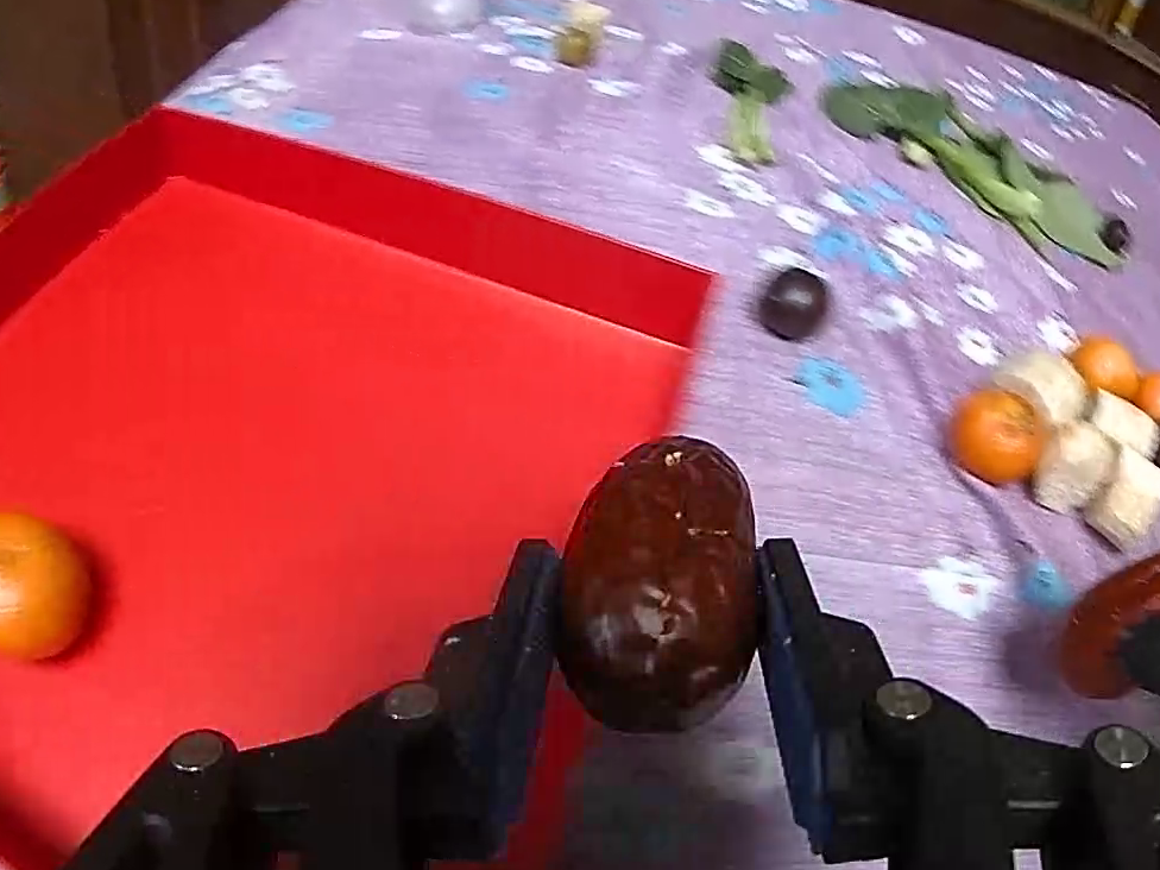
**Is the width of the dark brown date shorter than 0.07m?**
Yes.

**Moving the dark brown date horizontally to reach the red tray at (x=423, y=235): right or left?**
Left.

**How does the red tray at (x=423, y=235) compare with the dark brown date in distance from the camera? Answer closer or farther.**
Farther.

**The dark brown date stays where it is. Does the red tray at (x=423, y=235) need to move up or down in the image to get there?**
Down.

